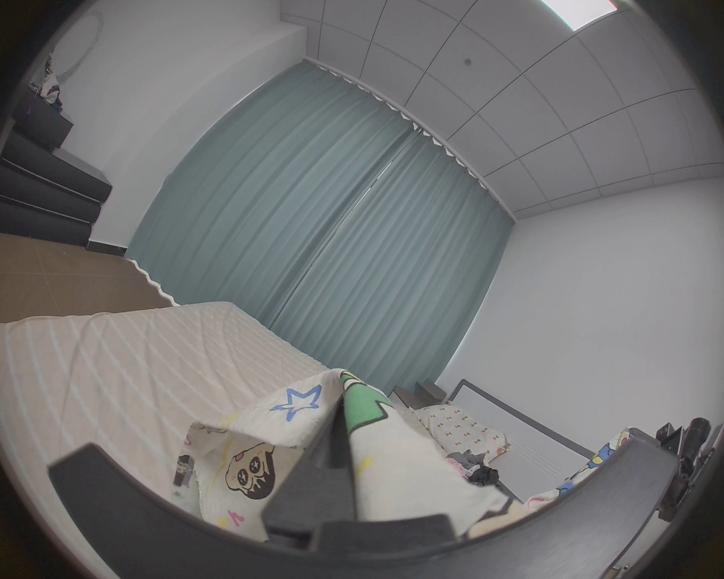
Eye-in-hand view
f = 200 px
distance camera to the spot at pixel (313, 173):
152.6 centimetres
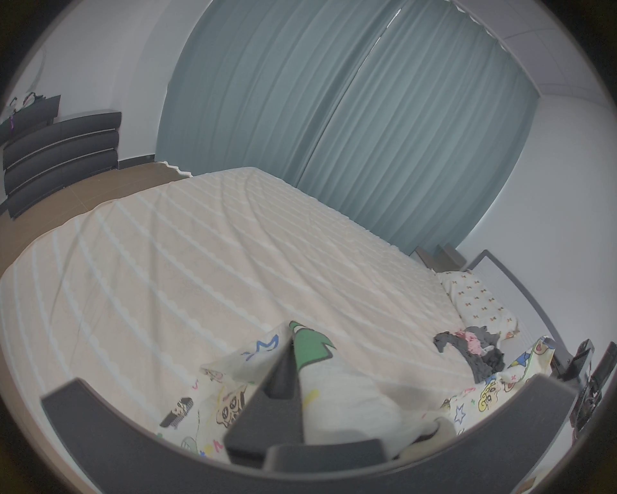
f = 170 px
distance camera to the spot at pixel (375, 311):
48.9 centimetres
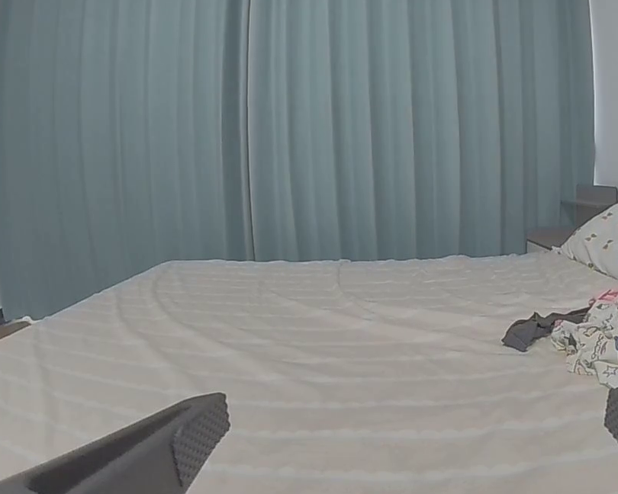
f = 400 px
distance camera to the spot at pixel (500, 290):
101.9 centimetres
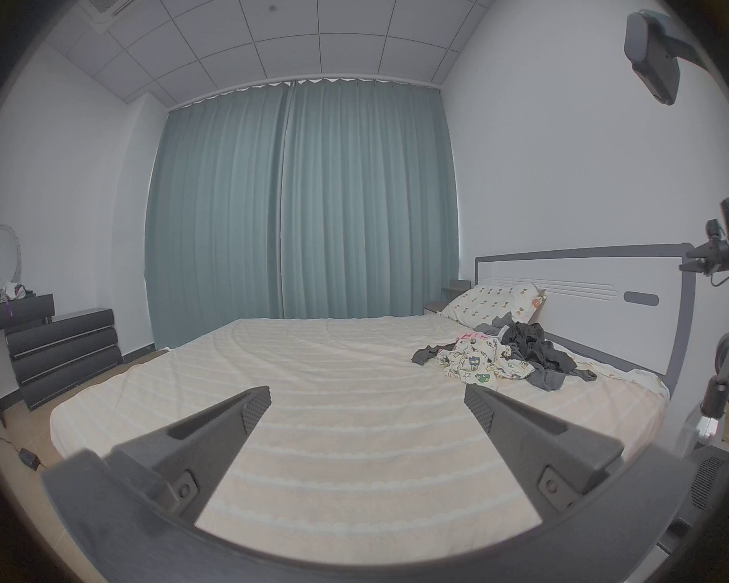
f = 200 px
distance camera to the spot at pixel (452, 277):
193.7 centimetres
